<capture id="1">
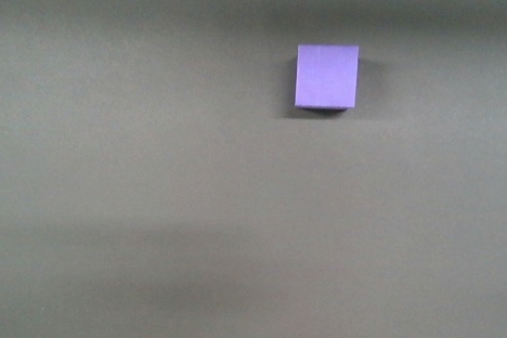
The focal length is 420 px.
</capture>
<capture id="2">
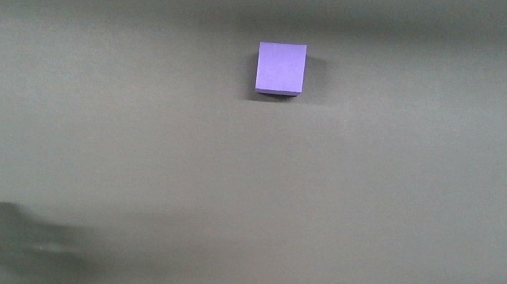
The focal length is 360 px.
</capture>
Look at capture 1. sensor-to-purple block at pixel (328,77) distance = 425 mm
